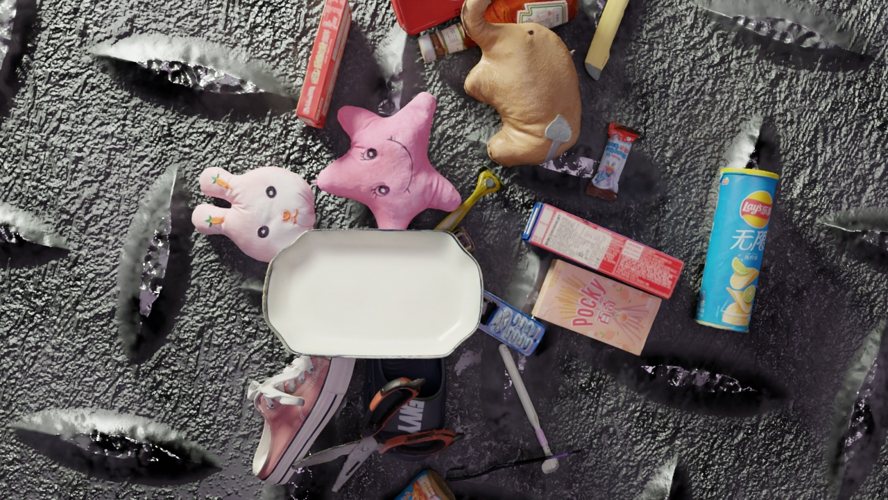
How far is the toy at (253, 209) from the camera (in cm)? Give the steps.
Edges: (192, 214), (315, 214)
Physical size across the view ~ 15.7 cm
Size in the image = 315 - 192 = 123 px
Focal length ~ 640 px
Depth = focal length * physical size / size in the image = 640 * 15.7 / 123 = 81.7 cm
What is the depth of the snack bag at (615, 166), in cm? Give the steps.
Edges: (625, 126), (600, 197)
Physical size across the view ~ 10.1 cm
Size in the image = sqrt((625 - 600)**2 + (197 - 126)**2) = 75 px
Depth = focal length * physical size / size in the image = 640 * 10.1 / 75 = 86.2 cm
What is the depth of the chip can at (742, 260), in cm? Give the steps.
Edges: (750, 169), (722, 329)
Physical size across the view ~ 21.8 cm
Size in the image = sqrt((750 - 722)**2 + (329 - 169)**2) = 162 px
Depth = focal length * physical size / size in the image = 640 * 21.8 / 162 = 86.1 cm
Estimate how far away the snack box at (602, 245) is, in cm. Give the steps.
Edges: (527, 219), (677, 281)
Physical size across the view ~ 21.4 cm
Size in the image = sqrt((677 - 527)**2 + (281 - 219)**2) = 162 px
Depth = focal length * physical size / size in the image = 640 * 21.4 / 162 = 84.5 cm
